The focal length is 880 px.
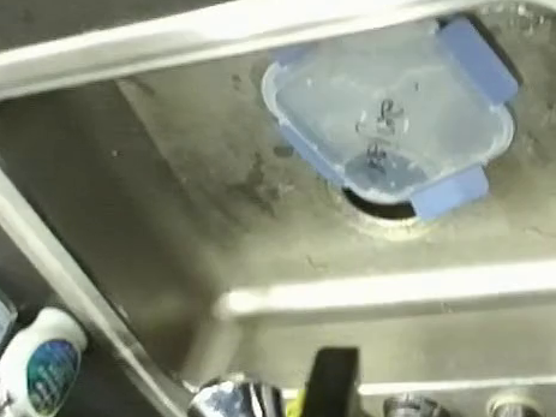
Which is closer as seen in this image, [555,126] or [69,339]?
[555,126]

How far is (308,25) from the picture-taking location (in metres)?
0.611

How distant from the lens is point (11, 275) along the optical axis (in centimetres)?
88.9

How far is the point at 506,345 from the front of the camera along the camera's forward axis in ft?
2.629

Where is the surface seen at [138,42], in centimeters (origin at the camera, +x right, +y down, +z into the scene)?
(-9.4, -11.5, 66.2)

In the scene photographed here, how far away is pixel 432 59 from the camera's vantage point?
747 millimetres

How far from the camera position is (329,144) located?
84.3 centimetres

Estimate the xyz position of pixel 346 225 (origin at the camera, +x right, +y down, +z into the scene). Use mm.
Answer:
(71, 17, 914)

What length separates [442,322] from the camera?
0.859 meters

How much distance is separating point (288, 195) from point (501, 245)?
222mm

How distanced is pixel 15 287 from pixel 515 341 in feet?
1.574

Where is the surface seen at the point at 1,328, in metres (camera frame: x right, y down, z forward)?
(-0.252, 0.114, 0.878)

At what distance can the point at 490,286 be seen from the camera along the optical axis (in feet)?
2.845

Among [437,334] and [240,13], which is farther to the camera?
[437,334]

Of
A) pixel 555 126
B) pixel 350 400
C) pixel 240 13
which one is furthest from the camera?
pixel 555 126

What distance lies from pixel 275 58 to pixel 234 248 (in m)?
0.257

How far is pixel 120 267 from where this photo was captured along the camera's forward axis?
0.876 m

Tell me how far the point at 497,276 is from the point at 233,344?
0.962ft

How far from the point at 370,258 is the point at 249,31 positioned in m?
0.369

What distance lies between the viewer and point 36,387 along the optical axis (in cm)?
83.5

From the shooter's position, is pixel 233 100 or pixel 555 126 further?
pixel 233 100

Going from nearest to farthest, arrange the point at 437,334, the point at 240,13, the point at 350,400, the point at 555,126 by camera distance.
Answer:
1. the point at 350,400
2. the point at 240,13
3. the point at 555,126
4. the point at 437,334

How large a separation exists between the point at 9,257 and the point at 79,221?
79mm
